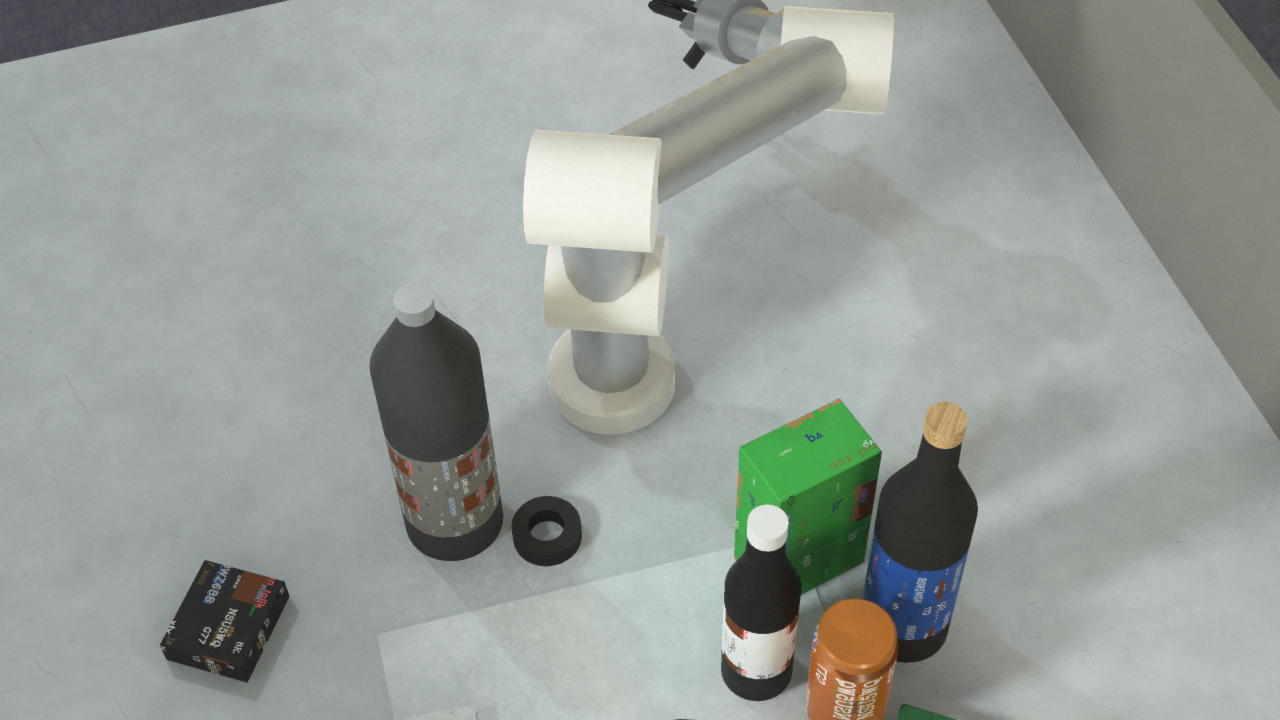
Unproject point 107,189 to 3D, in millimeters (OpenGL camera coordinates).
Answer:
(-555, 178, -1832)

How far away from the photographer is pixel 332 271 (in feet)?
5.770

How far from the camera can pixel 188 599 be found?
150.1 cm

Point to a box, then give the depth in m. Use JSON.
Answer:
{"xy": [813, 490], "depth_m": 1.392}

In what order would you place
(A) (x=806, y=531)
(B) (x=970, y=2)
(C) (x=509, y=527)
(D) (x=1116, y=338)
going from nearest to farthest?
(A) (x=806, y=531)
(C) (x=509, y=527)
(D) (x=1116, y=338)
(B) (x=970, y=2)

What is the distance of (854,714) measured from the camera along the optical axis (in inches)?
54.84

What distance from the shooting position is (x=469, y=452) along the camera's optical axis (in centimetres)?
143.8

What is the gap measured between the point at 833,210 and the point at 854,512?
43.9 cm

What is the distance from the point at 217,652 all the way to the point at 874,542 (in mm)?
553

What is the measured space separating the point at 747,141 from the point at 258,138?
63.9 cm

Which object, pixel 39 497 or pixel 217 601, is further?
pixel 39 497

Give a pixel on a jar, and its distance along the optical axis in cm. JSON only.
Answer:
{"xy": [852, 662], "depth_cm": 133.8}

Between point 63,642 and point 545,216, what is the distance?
57.0cm

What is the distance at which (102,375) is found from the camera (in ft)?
5.524

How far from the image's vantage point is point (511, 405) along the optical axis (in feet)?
5.427

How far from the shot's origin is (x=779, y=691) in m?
1.461

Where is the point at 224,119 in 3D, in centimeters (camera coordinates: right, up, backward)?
(-44.7, 25.9, -189.2)

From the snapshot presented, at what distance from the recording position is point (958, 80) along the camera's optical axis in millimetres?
1910

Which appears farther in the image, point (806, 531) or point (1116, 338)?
point (1116, 338)
